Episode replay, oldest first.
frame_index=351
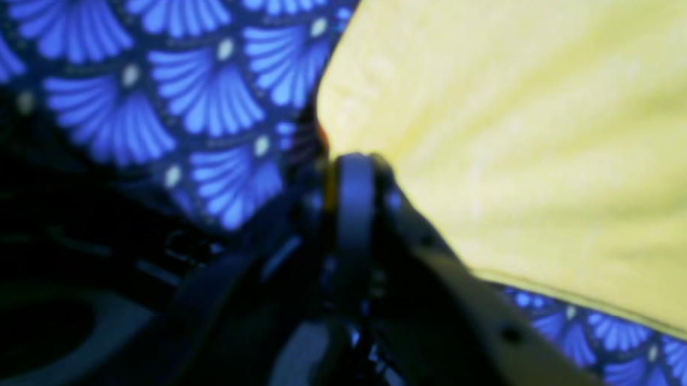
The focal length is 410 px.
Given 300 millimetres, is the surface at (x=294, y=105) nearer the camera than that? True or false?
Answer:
True
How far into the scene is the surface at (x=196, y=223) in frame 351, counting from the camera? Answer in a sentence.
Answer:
The distance from the camera to the surface at (x=196, y=223) in frame 351 is 115 millimetres.
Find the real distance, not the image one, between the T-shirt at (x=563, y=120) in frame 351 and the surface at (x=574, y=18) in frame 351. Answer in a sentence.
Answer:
Measured in 3D, the distance from the T-shirt at (x=563, y=120) in frame 351 to the surface at (x=574, y=18) in frame 351 is 32 millimetres.
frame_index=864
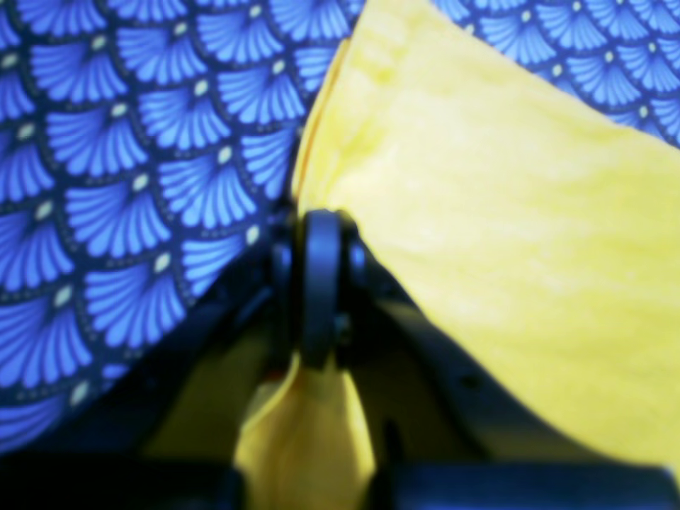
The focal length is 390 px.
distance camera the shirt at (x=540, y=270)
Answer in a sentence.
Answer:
The distance between the lens and the shirt at (x=540, y=270) is 132 millimetres.
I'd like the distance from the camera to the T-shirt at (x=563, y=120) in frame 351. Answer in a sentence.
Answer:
The T-shirt at (x=563, y=120) in frame 351 sits 132 millimetres from the camera.
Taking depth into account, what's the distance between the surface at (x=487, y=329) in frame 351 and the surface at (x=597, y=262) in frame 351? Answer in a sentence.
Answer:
The 3D distance between the surface at (x=487, y=329) in frame 351 and the surface at (x=597, y=262) in frame 351 comes to 95 millimetres.
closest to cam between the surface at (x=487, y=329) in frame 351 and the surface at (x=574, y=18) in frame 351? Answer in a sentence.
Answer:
In the comparison between the surface at (x=487, y=329) in frame 351 and the surface at (x=574, y=18) in frame 351, the closer to the camera is the surface at (x=487, y=329) in frame 351.
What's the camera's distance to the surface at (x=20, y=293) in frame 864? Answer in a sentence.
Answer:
Seen from the camera, the surface at (x=20, y=293) in frame 864 lies at a depth of 97 millimetres.
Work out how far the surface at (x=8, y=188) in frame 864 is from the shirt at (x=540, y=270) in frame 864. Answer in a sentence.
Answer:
As the crow flies, the surface at (x=8, y=188) in frame 864 to the shirt at (x=540, y=270) in frame 864 is 166 millimetres.
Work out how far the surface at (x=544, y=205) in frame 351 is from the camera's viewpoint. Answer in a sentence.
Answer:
The surface at (x=544, y=205) in frame 351 has a depth from the camera of 128 millimetres.
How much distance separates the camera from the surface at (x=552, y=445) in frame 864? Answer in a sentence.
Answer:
The surface at (x=552, y=445) in frame 864 has a depth from the camera of 54 millimetres.
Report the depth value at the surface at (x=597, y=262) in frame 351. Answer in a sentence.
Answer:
The z-distance from the camera to the surface at (x=597, y=262) in frame 351 is 135 millimetres.
